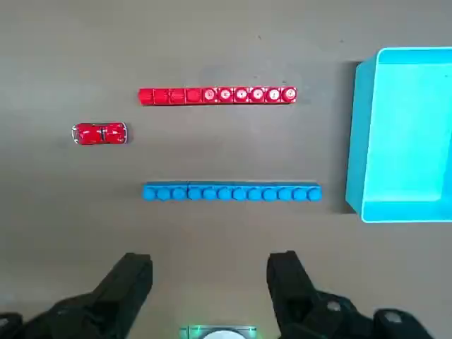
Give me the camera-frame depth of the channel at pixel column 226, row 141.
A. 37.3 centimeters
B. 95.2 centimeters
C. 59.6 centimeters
C. 59.6 centimeters
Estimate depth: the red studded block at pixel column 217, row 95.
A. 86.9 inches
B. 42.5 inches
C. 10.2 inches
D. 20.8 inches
D. 20.8 inches
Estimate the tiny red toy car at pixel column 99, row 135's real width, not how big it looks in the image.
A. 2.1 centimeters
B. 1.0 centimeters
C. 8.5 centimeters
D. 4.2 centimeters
D. 4.2 centimeters
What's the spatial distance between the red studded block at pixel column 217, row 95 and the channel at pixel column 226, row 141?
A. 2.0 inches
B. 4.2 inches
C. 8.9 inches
B. 4.2 inches
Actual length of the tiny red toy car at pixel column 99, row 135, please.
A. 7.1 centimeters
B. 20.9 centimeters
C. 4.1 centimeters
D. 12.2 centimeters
D. 12.2 centimeters
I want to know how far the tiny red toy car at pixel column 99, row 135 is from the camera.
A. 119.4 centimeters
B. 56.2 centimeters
B. 56.2 centimeters
